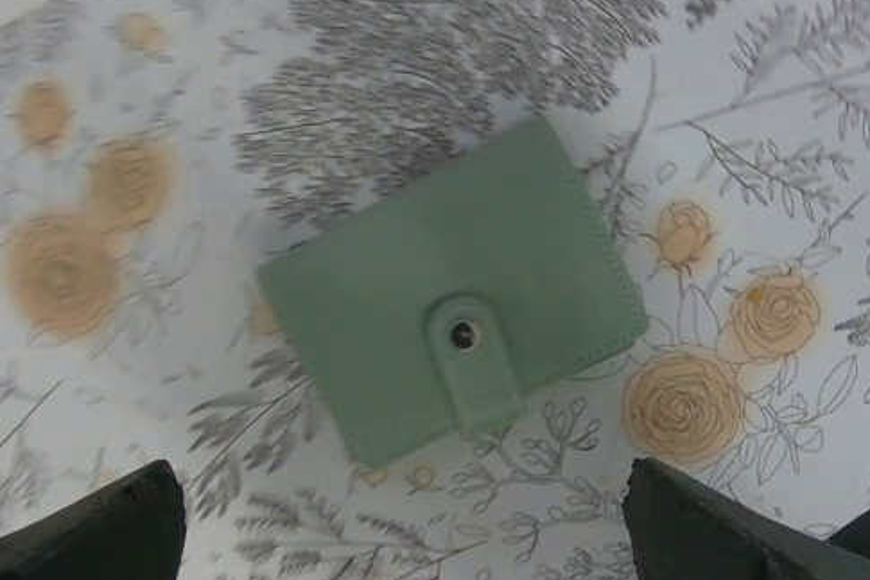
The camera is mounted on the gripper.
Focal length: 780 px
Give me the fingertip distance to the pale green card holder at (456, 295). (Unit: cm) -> about 10.4 cm
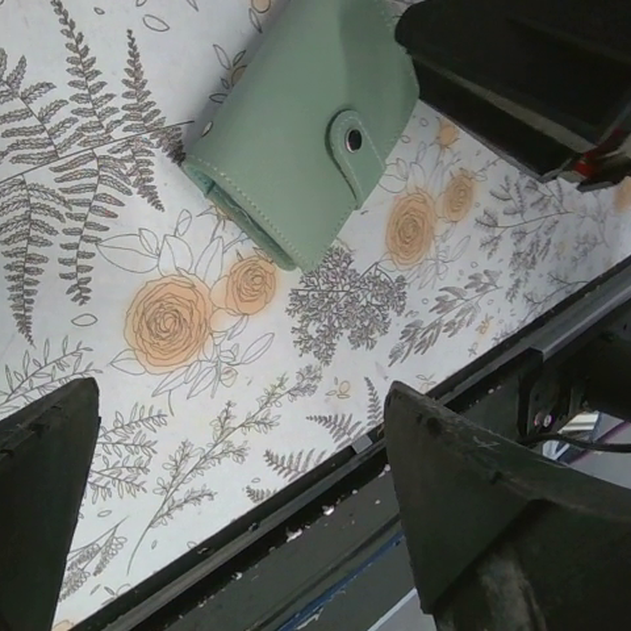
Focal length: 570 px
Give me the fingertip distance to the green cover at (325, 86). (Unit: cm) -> about 12.8 cm
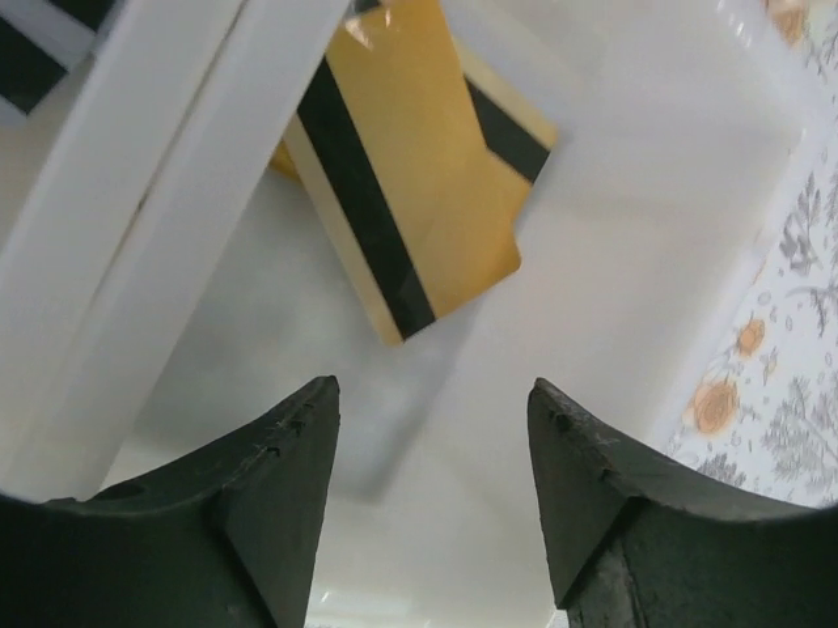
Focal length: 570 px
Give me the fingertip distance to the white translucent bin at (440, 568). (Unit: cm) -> about 10.4 cm
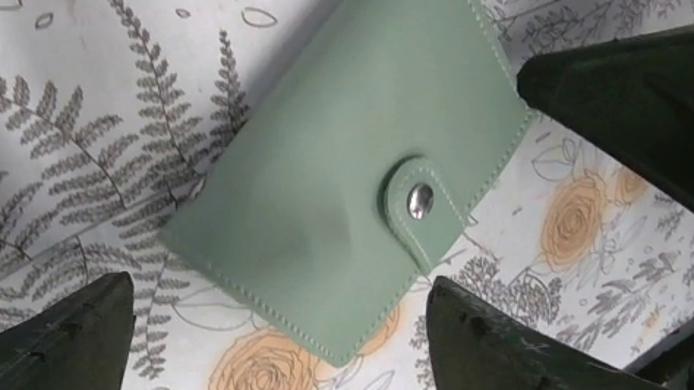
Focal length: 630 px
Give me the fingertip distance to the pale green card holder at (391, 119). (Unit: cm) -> about 5.5 cm
